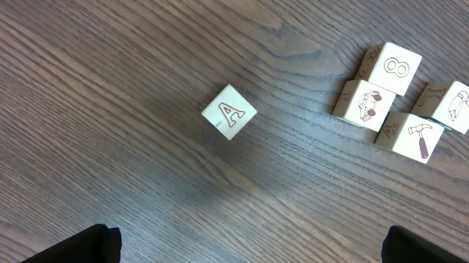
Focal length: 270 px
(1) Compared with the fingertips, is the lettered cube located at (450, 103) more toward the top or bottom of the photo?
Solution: The lettered cube located at (450, 103) is nearer the top of the photo than the fingertips.
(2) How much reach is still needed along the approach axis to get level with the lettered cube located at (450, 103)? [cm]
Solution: Approx. 11.9 centimeters.
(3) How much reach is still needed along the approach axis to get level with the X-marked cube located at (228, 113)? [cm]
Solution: Approx. 11.6 centimeters.
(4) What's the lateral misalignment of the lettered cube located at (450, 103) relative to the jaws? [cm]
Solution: It's 15.5 centimeters right.
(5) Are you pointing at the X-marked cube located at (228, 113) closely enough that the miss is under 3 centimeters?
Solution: yes
